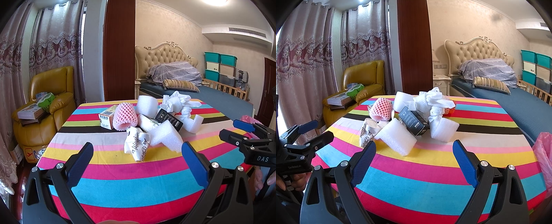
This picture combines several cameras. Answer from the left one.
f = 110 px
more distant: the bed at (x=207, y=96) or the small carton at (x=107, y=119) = bed
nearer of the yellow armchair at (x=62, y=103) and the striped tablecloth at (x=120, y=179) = striped tablecloth
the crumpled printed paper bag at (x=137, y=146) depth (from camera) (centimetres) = 23
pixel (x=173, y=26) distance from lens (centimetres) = 203
